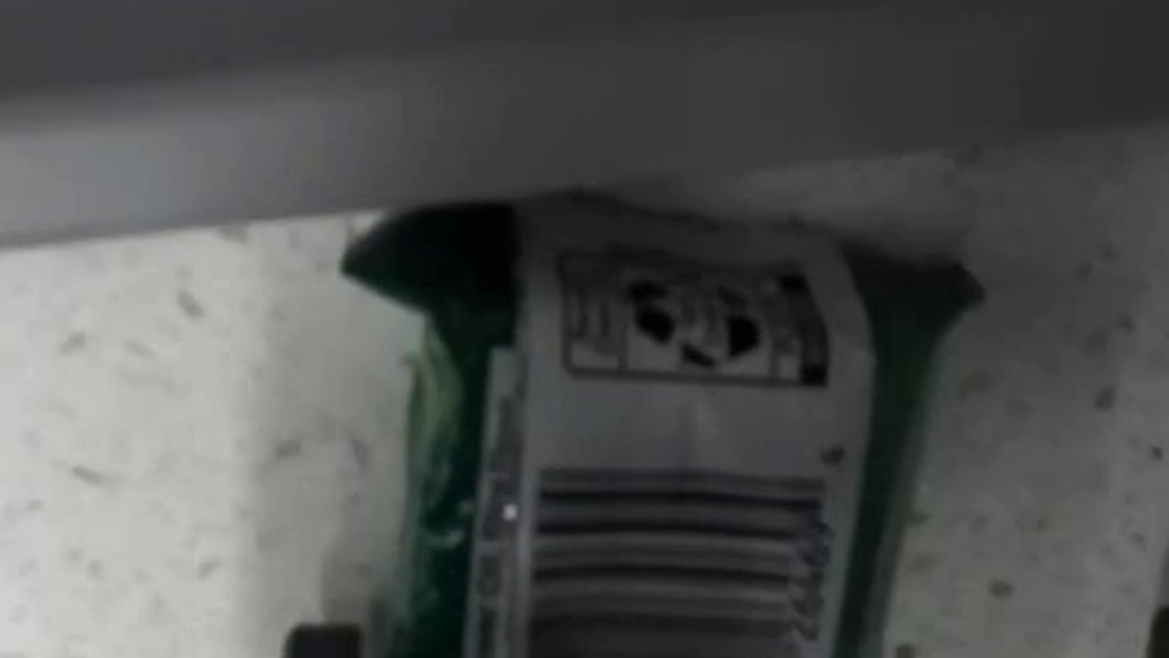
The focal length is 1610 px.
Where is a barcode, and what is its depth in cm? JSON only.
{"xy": [672, 553], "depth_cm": 13.9}
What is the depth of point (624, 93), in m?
0.129
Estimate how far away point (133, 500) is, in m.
0.159
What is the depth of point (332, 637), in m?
0.153
